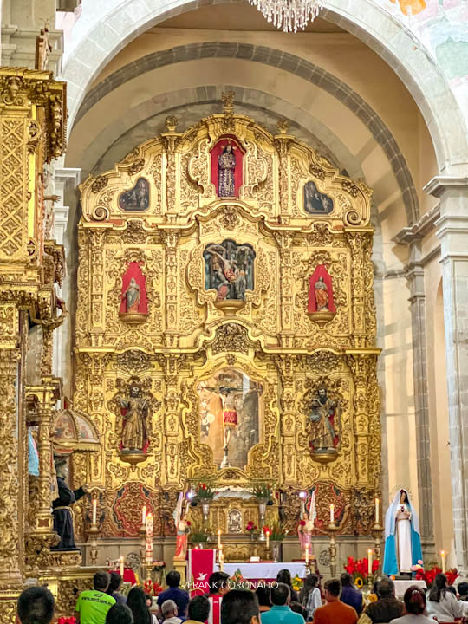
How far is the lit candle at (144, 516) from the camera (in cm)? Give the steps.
Opposite edges: (144, 505), (142, 525)
Actual span ≈ 37.1 cm
Apparent span = sqrt((144 - 142)^2 + (525 - 505)^2) = 20 px
Focal length ≈ 1070 px
Depth = focal length * actual span / apparent span = 1070 * 37.1 / 20 = 1984.8 cm
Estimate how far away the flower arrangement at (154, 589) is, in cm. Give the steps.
Opposite edges: (143, 588), (163, 588)
Actual span ≈ 28.2 cm
Apparent span = 163 - 143 = 20 px
Depth = focal length * actual span / apparent span = 1070 * 28.2 / 20 = 1508.7 cm
